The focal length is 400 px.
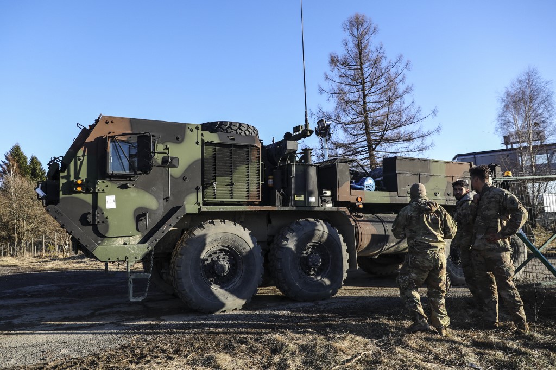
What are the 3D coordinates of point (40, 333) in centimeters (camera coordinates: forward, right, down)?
(509, -299, 187)

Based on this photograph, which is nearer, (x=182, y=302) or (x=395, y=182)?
(x=182, y=302)

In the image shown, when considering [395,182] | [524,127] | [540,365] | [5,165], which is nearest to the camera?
[540,365]

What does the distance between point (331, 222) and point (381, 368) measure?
4.32 meters

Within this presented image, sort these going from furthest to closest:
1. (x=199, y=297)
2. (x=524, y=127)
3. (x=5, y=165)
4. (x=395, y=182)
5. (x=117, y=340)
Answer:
1. (x=5, y=165)
2. (x=524, y=127)
3. (x=395, y=182)
4. (x=199, y=297)
5. (x=117, y=340)

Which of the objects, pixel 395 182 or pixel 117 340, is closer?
pixel 117 340

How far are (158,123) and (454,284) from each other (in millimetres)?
6547

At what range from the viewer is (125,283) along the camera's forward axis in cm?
935

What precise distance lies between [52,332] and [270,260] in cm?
328

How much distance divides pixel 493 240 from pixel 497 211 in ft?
1.22

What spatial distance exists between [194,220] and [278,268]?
1591 millimetres

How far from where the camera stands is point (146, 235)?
601 cm

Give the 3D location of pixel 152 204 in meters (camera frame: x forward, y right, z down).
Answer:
(6.05, -1.88, 0.30)

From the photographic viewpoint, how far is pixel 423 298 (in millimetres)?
6531

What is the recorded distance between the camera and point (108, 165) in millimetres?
5711

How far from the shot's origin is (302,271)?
6.87 m

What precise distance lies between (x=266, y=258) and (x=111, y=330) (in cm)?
297

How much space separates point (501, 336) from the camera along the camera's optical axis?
441cm

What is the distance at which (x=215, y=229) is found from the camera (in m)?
6.17

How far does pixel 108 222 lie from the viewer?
19.0 feet

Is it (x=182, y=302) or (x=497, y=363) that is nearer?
(x=497, y=363)

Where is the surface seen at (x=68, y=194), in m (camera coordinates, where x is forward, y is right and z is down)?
(5.62, -2.92, 0.13)

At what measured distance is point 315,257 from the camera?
689 cm
